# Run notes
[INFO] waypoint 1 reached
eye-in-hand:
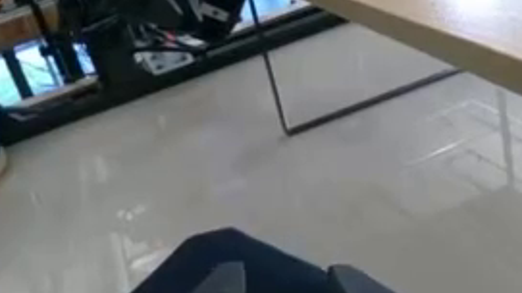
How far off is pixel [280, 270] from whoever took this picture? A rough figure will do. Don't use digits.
thirty centimetres
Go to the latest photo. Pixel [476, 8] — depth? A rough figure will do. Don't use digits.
twenty-three centimetres
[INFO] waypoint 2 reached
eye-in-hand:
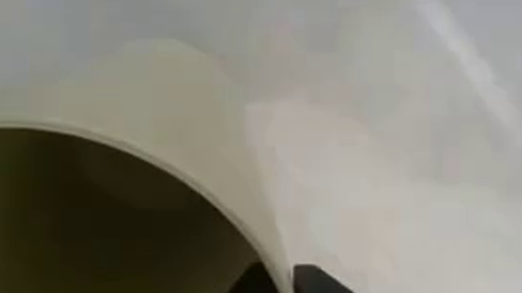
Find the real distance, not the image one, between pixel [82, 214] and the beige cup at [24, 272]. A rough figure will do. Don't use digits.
three centimetres
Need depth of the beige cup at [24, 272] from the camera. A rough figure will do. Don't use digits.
fifteen centimetres
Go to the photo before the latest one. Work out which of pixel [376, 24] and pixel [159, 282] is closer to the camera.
pixel [376, 24]
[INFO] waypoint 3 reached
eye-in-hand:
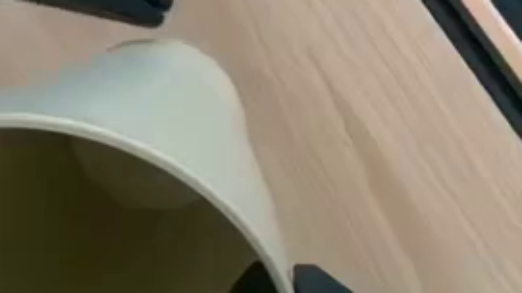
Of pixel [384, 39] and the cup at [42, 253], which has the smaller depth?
the cup at [42, 253]
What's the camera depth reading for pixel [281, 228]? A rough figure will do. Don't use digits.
twenty-five centimetres
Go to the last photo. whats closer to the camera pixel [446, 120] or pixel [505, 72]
pixel [446, 120]
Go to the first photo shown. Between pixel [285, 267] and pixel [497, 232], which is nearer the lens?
pixel [285, 267]
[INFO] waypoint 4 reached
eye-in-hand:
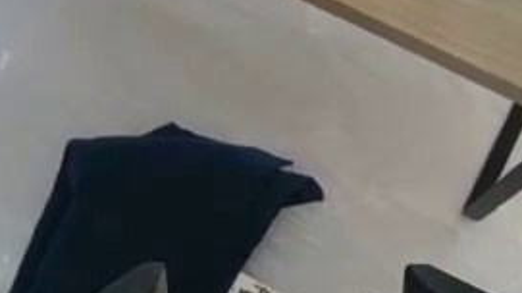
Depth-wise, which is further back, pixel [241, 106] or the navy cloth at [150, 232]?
pixel [241, 106]
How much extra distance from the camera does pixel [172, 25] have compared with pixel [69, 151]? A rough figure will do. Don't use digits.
eight centimetres
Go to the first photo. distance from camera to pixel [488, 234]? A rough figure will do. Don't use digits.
thirty-five centimetres
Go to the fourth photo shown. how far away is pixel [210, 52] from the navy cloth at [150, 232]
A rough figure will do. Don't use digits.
fourteen centimetres
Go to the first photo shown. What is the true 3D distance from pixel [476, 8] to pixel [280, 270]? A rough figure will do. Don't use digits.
fourteen centimetres
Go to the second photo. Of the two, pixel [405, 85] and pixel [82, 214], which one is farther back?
pixel [405, 85]
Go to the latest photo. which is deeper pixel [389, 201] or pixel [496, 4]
pixel [389, 201]
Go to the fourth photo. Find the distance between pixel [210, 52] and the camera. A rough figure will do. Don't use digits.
forty-one centimetres
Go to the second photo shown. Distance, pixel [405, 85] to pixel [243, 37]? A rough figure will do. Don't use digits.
seven centimetres
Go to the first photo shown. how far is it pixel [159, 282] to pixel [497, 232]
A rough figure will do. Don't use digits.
nineteen centimetres
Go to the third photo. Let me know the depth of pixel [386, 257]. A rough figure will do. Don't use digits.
twenty-five centimetres
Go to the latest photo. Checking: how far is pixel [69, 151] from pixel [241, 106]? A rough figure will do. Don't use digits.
eleven centimetres
